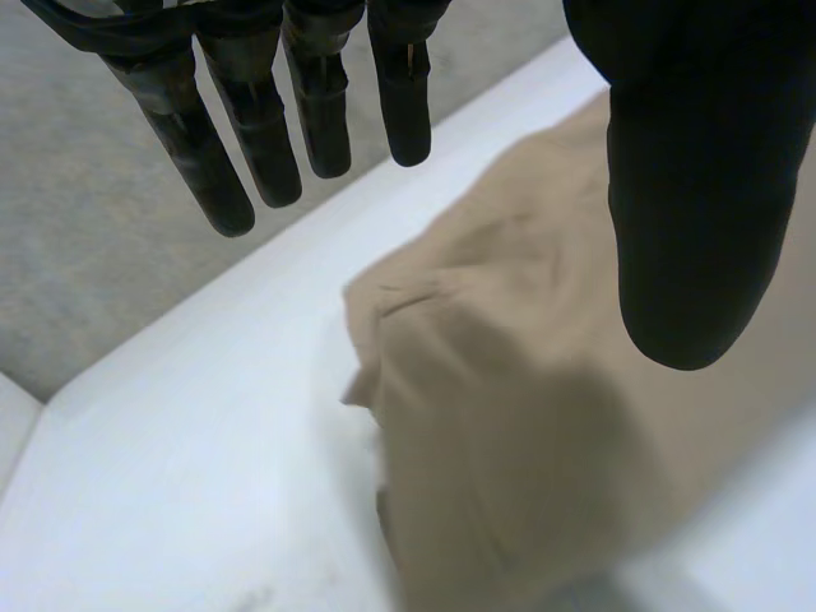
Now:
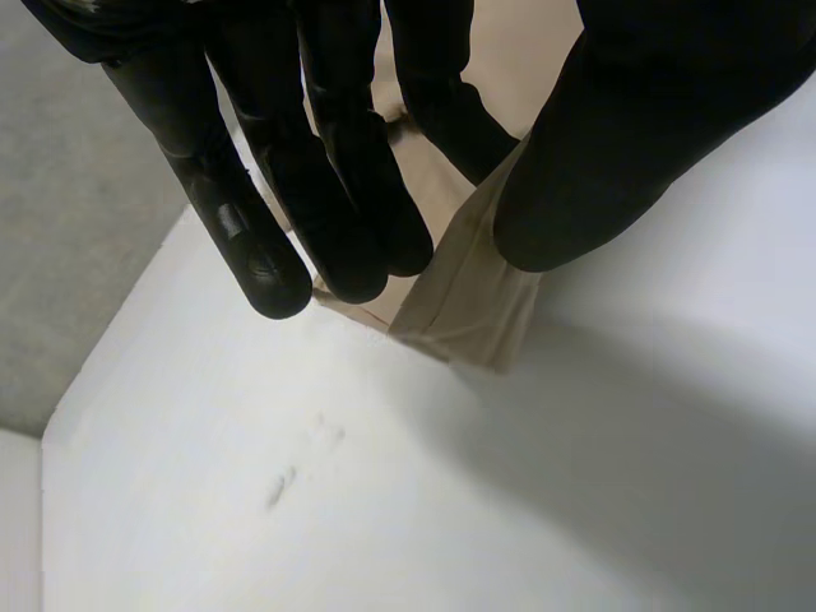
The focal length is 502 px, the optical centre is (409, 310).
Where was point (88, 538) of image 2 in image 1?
[32, 545]
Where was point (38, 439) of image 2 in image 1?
[42, 404]
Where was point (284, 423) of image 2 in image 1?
[279, 527]
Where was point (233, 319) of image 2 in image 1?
[271, 377]
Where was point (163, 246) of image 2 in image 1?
[235, 268]
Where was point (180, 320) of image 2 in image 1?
[220, 351]
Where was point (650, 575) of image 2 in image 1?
out of view
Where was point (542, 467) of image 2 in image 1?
out of view
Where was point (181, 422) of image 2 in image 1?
[176, 464]
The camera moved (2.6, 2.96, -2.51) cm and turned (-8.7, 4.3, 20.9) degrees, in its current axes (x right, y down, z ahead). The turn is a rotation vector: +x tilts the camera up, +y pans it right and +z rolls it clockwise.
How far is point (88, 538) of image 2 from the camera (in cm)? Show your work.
In image 1: (32, 545)
Lens distortion: small
Without the rotation = (32, 545) rotated by (8.7, -4.3, -20.9) degrees = (98, 588)
Parallax in y = 588 − 538 = 50 px
Pixels from centre = 588 − 310 = 278 px
Depth = (focal length × move down − pixels from centre × move ahead) ÷ parallax = (502 × 2.96 − 278 × (-2.51)) ÷ 50 = (1485.92 − (-697.78)) ÷ 50 = 2183.7 ÷ 50 = 43.7 cm
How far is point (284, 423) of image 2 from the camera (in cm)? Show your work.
In image 1: (279, 527)
Lens distortion: small
Without the rotation = (279, 527) rotated by (8.7, -4.3, -20.9) degrees = (317, 482)
Parallax in y = 482 − 423 = 59 px
Pixels from centre = 482 − 310 = 172 px
Depth = (focal length × move down − pixels from centre × move ahead) ÷ parallax = (502 × 2.96 − 172 × (-2.51)) ÷ 59 = (1485.92 − (-431.72)) ÷ 59 = 1917.64 ÷ 59 = 32.5 cm
